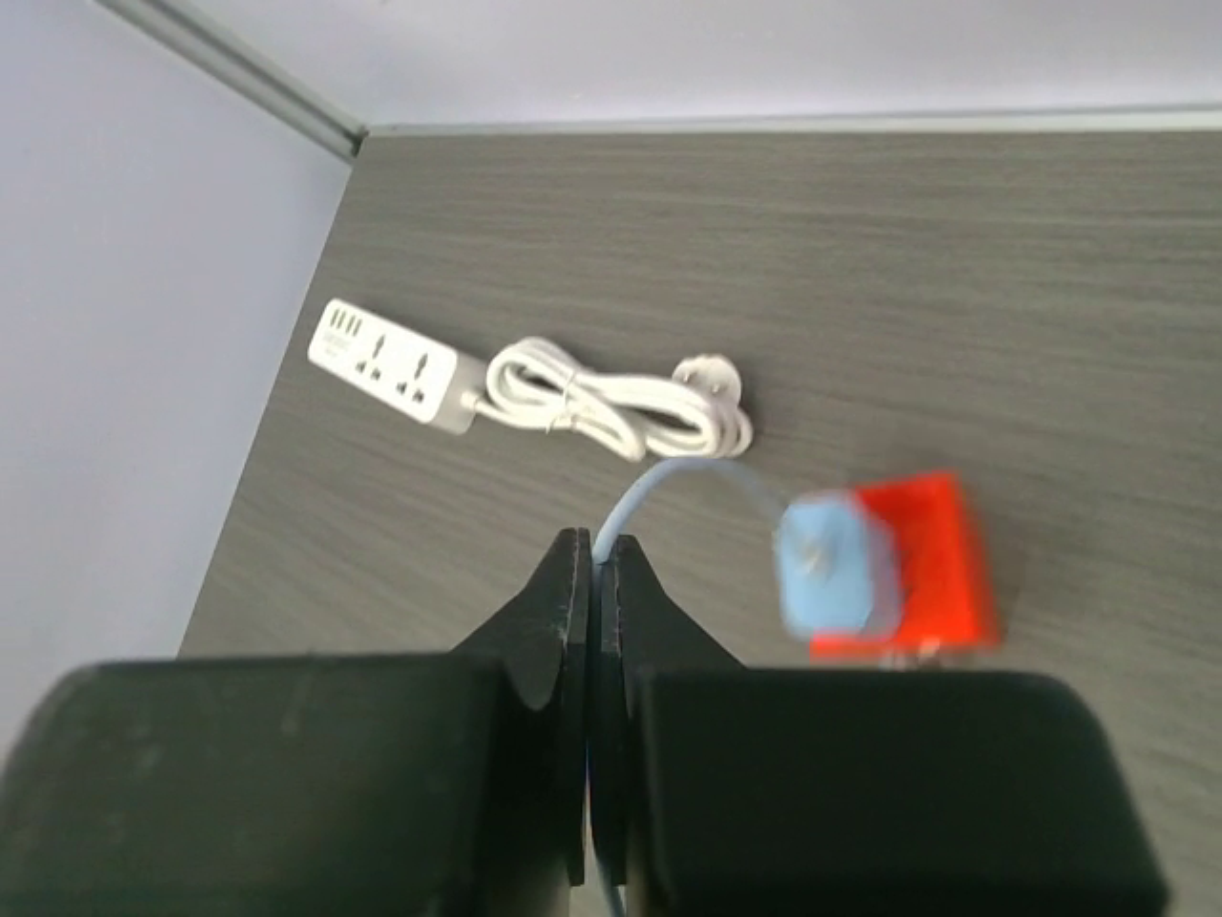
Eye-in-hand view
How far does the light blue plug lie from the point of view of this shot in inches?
8.4 inches
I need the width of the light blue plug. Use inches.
1.5 inches
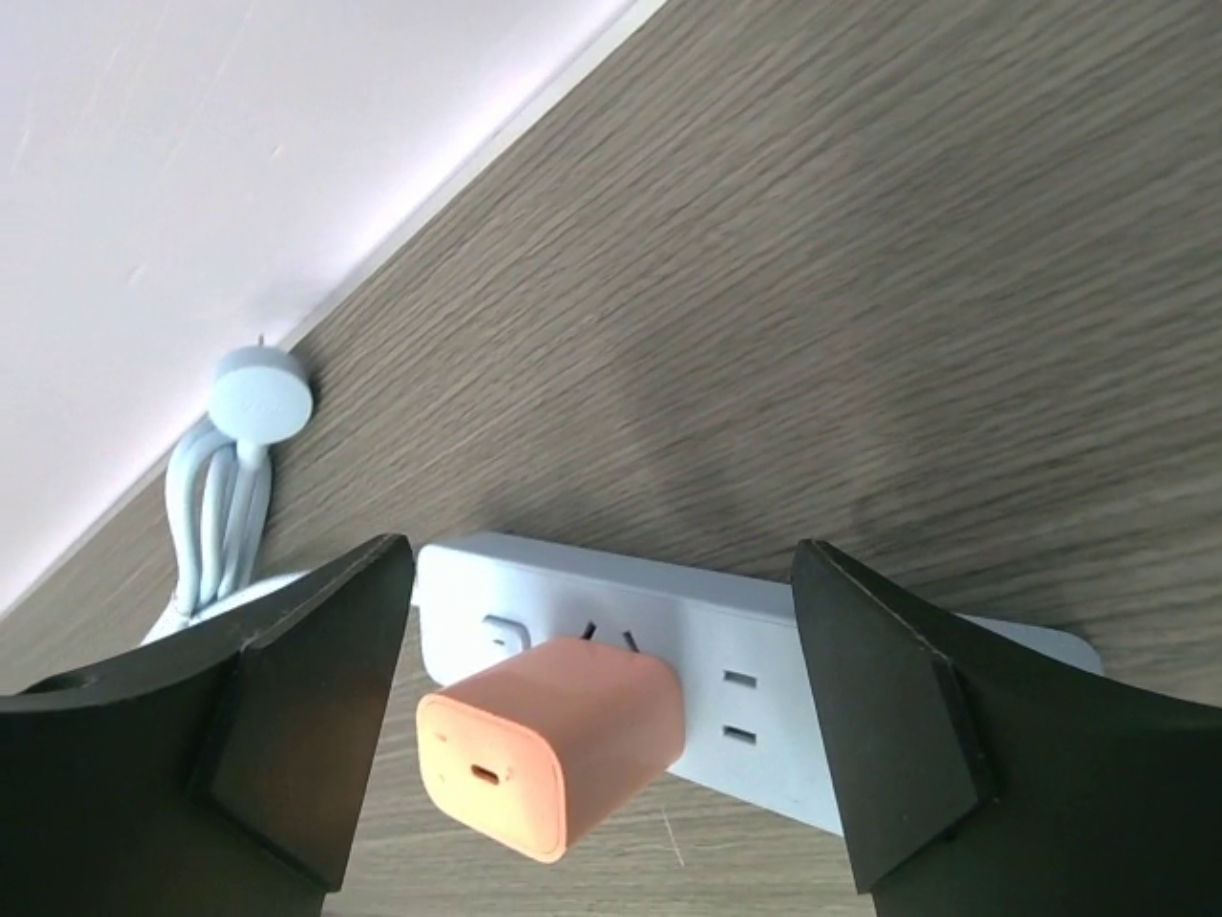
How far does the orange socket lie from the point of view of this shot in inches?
5.4 inches
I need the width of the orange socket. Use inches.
2.2 inches
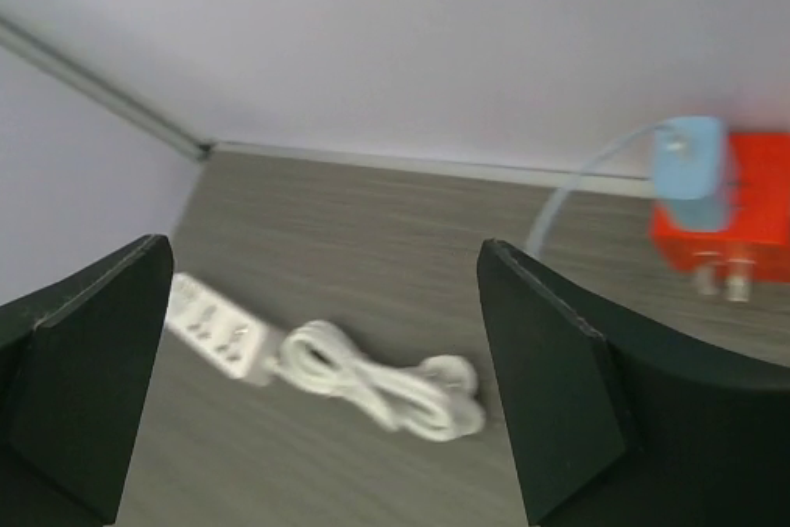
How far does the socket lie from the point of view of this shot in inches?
20.0 inches
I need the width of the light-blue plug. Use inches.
1.5 inches
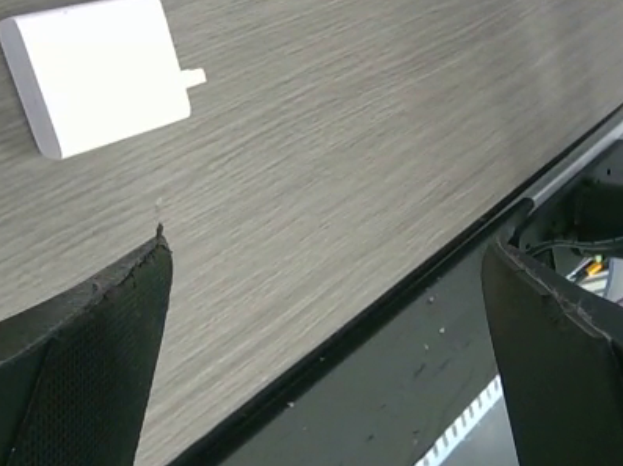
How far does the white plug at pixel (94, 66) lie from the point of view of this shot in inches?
9.1 inches
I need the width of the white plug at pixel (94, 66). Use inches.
2.4 inches
